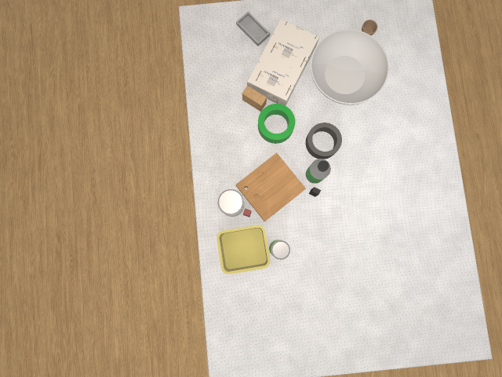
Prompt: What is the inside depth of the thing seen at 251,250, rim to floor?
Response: About 8.4 cm.

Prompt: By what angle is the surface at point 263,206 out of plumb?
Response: About 90 deg.

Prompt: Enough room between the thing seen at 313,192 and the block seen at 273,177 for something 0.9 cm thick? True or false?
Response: True.

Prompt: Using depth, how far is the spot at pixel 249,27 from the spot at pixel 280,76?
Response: About 22.6 cm.

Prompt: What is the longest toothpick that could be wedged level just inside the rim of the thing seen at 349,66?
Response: About 23.4 cm.

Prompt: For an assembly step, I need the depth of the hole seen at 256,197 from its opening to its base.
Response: About 0.8 cm.

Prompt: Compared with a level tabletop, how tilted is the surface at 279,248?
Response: About 0 deg.

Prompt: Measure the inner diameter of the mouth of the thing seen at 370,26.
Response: About 4.3 cm.

